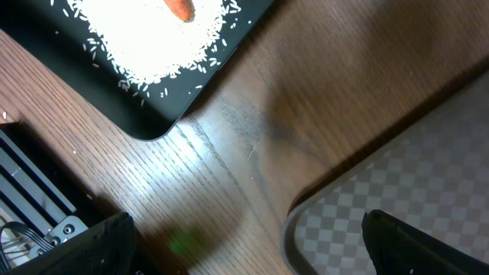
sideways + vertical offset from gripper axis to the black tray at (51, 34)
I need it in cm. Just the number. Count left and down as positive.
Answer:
[+17.3, -5.9]
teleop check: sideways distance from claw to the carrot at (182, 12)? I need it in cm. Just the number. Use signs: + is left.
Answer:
+5.1
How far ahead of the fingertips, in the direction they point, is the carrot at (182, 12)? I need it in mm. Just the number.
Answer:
150
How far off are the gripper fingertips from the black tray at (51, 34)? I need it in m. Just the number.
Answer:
0.246
